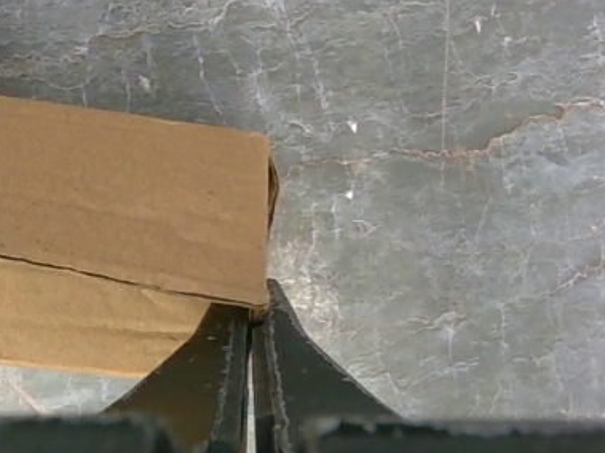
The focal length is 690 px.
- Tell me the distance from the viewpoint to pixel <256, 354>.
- roughly 4.2 in
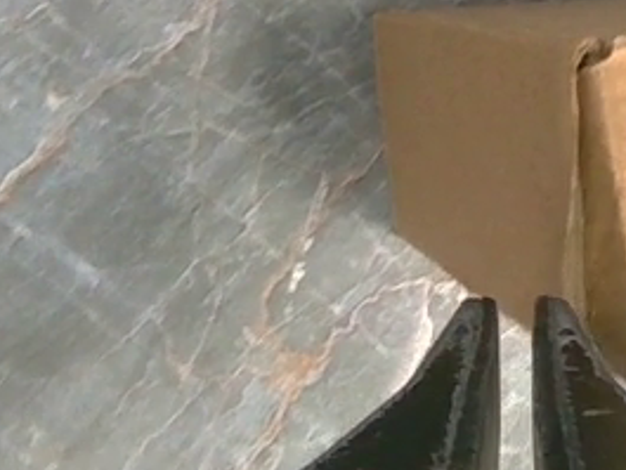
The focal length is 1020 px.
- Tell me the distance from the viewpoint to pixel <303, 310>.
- roughly 9.2 in
